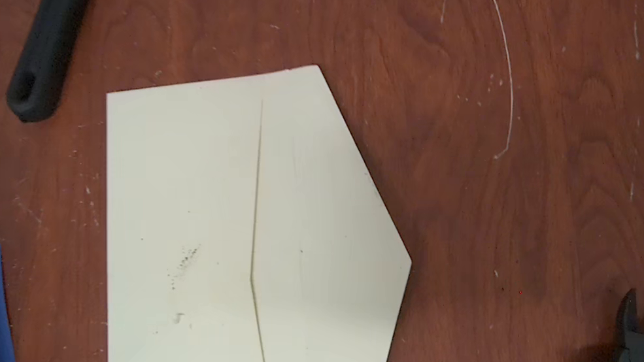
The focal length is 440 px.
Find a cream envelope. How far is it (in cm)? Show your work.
Position in the image: (260, 263)
Edge pixels: (107, 291), (403, 290)
Span in pixels = sqrt((403 - 107)^2 + (291 - 290)^2) = 296 px
Real span: about 16.3 cm
Distance from the camera = focal length * real span / span in pixels = 440 * 16.3 / 296 = 24.2 cm
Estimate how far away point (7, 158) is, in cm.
26.3
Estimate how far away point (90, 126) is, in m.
0.26
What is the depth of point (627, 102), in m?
0.24
